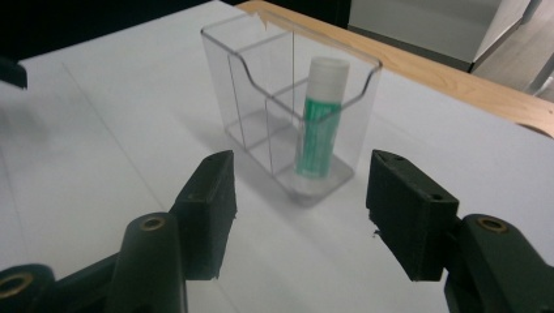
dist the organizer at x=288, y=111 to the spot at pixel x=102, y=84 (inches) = 12
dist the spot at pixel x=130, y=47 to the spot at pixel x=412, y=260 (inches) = 19
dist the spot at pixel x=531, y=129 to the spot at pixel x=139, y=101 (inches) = 17
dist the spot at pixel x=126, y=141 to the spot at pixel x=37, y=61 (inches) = 10
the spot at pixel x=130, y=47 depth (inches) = 17
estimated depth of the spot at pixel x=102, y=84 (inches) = 14
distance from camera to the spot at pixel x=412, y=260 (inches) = 3
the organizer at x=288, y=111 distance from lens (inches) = 7
